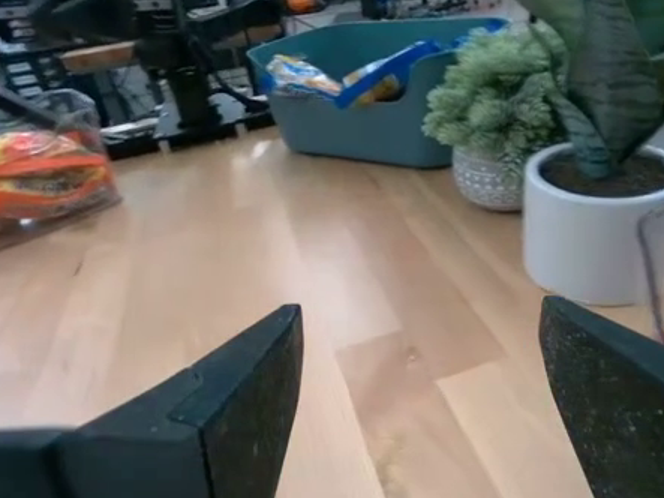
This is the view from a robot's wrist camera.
nearer the camera, pixel [71, 396] or pixel [561, 35]	Pixel [561, 35].
nearer the camera, pixel [453, 266] or pixel [294, 83]	Pixel [453, 266].
nearer the camera, pixel [12, 161] or pixel [114, 159]	Pixel [12, 161].
